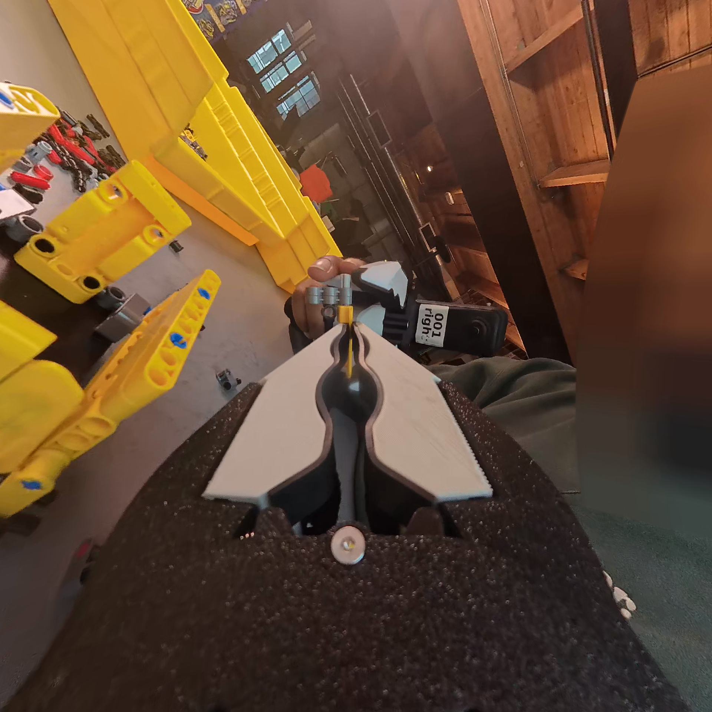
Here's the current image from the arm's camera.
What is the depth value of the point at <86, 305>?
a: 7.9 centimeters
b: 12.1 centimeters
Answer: b
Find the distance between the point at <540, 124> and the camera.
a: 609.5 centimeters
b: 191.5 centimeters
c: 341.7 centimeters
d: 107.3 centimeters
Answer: c
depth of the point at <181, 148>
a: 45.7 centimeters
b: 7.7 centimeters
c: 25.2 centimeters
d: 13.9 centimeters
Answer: c
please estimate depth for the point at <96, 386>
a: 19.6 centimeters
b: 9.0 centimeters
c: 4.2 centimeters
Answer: b
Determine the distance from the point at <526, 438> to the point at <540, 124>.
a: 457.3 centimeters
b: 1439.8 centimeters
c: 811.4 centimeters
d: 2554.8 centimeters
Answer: a
